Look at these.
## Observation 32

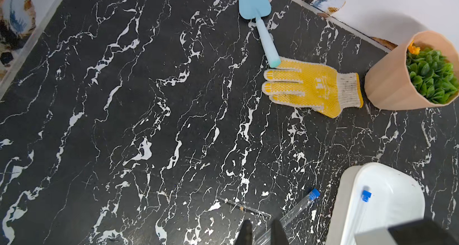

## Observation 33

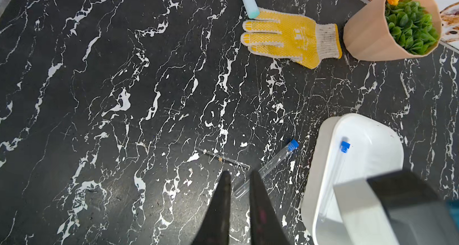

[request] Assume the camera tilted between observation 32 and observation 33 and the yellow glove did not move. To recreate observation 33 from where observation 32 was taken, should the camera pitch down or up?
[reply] down
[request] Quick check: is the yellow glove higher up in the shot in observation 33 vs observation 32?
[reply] yes
